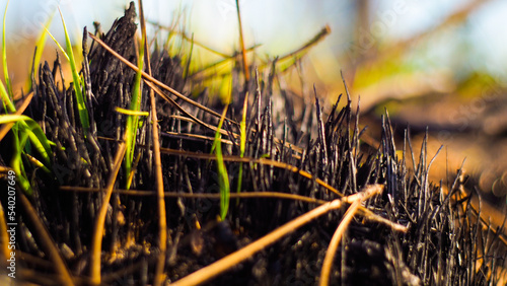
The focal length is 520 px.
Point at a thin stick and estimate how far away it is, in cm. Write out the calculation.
Position in the image: (202, 194)
Edge pixels: (60, 190), (326, 202)
Apparent size = sqrt((326 - 60)^2 + (202 - 190)^2) = 266 px
Real size ≈ 6.9 cm
Distance = focal length * real size / apparent size = 520 * 6.9 / 266 = 13.5 cm
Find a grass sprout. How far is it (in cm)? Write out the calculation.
Position in the image: (133, 118)
Edge pixels: (127, 187), (143, 37)
Apparent size = sqrt((143 - 127)^2 + (187 - 37)^2) = 151 px
Real size ≈ 4.1 cm
Distance = focal length * real size / apparent size = 520 * 4.1 / 151 = 14.1 cm
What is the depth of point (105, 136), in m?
0.150
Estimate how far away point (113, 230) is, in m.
0.129
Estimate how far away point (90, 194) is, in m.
0.132
